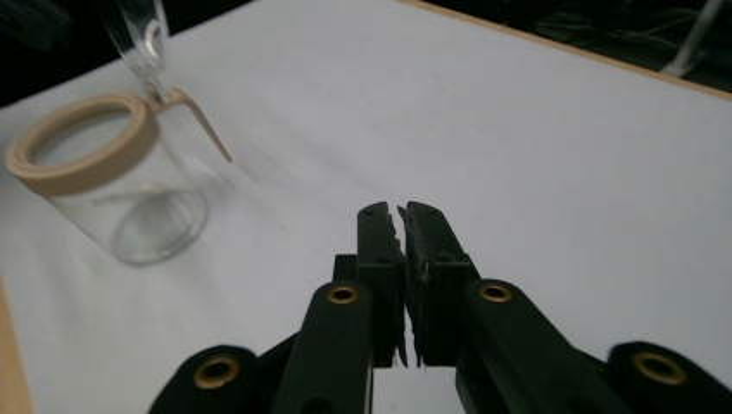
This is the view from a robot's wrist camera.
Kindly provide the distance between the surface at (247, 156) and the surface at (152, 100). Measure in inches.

~4.0 inches

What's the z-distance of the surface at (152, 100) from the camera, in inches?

~9.4 inches

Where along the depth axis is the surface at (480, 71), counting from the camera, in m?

~0.369 meters

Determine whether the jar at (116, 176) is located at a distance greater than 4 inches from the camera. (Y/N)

Y

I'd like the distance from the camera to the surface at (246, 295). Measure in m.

~0.244 meters

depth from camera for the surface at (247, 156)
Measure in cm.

~33.2 centimeters

